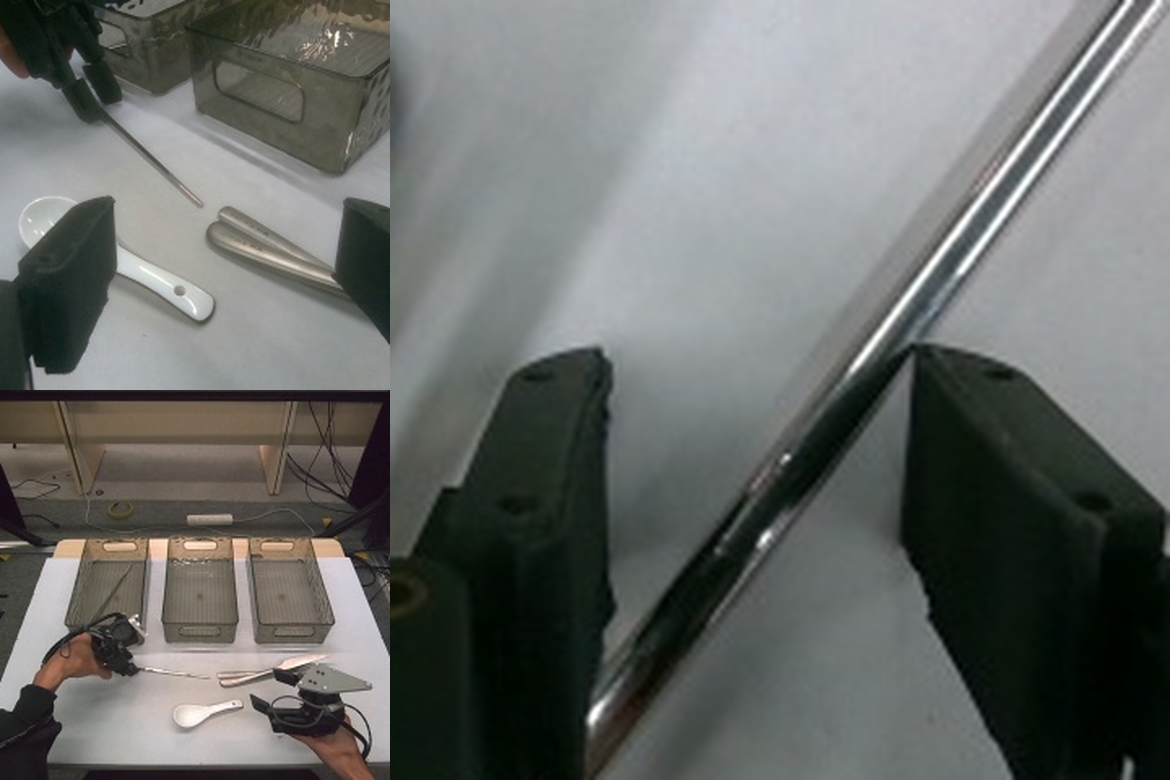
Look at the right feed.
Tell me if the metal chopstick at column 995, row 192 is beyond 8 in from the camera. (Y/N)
N

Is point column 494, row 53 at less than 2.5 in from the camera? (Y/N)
N

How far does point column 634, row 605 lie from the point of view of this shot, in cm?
11.1 cm

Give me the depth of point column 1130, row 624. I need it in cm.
7.3 cm

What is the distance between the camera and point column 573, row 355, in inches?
4.2 in

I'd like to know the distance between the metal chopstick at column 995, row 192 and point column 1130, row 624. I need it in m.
0.055 m

